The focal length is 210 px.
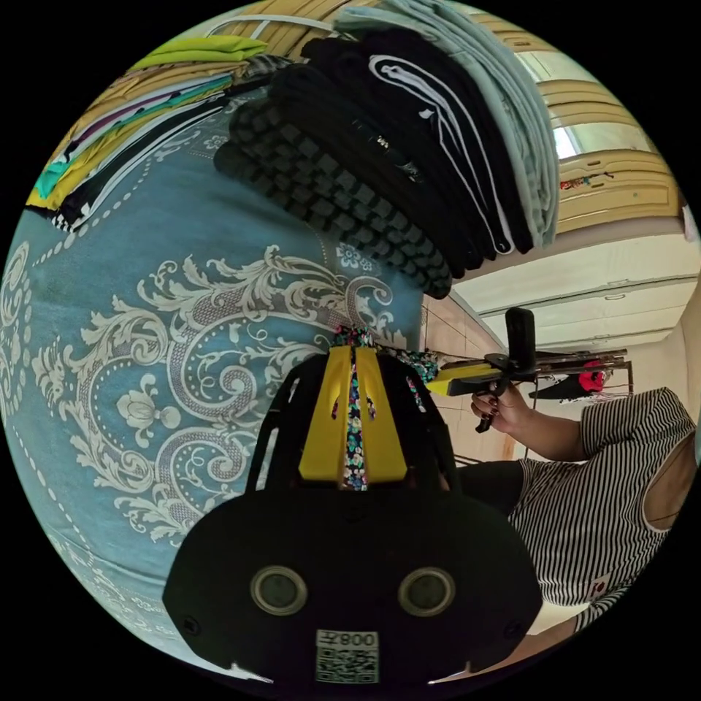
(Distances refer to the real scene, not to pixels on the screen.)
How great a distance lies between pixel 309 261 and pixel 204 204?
19.4 centimetres

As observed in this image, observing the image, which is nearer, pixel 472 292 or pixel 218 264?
pixel 218 264

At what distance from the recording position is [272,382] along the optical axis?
0.261m

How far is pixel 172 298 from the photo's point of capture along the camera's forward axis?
0.618ft

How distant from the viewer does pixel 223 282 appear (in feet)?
0.749

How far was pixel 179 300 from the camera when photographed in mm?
194

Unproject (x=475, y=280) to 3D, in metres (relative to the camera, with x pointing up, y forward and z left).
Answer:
(0.752, 1.726, -1.192)

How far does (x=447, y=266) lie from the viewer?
15.27 inches

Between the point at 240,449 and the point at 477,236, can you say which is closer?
the point at 240,449

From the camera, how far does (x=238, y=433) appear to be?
0.754 feet

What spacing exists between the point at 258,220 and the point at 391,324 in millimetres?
292

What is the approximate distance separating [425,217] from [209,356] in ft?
1.294

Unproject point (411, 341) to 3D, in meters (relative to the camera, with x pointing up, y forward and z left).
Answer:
(0.033, 0.423, -0.123)

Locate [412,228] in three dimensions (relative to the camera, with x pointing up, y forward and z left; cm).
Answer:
(22.2, 30.6, -10.2)

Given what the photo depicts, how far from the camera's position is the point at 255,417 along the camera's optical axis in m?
0.245

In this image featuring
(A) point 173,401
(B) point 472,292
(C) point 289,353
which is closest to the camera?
(A) point 173,401

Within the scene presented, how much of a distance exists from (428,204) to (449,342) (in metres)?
2.029

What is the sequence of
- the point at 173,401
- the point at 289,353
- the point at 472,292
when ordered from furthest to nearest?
the point at 472,292 → the point at 289,353 → the point at 173,401

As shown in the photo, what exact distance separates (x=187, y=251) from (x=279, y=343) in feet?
0.605

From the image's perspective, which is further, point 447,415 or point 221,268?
point 447,415

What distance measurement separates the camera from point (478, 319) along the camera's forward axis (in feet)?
8.187

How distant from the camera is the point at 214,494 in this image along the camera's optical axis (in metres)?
0.198

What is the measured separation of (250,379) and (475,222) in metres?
0.460
